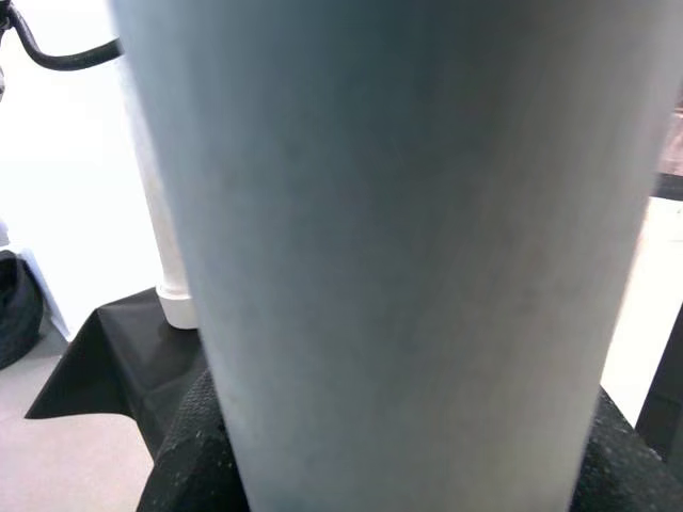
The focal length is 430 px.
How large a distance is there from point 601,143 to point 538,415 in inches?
1.39

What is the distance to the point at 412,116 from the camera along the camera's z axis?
41 mm

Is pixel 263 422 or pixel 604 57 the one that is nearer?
pixel 604 57

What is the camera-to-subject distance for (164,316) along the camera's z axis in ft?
1.516

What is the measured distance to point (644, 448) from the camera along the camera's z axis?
0.212ft

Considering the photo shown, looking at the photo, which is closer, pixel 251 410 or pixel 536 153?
pixel 536 153

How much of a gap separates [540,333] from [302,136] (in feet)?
0.116

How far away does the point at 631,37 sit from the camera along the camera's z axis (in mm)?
40

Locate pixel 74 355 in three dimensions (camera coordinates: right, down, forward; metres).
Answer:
(-0.306, 0.120, 0.493)

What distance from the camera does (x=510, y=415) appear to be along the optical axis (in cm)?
5.5

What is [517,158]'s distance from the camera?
4.2 centimetres

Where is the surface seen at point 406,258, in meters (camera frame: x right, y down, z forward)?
(0.007, 0.001, 0.046)

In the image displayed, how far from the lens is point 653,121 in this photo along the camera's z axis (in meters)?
0.044

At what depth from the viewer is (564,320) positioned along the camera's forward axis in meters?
0.051

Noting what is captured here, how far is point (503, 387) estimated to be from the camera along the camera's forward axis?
0.053 meters

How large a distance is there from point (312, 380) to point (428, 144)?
32 millimetres

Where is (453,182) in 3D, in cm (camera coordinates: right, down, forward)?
(1.1, -0.7, 4.3)

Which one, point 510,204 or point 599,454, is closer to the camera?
point 510,204

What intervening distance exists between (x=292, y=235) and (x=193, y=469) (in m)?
0.041

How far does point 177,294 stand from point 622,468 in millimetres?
430
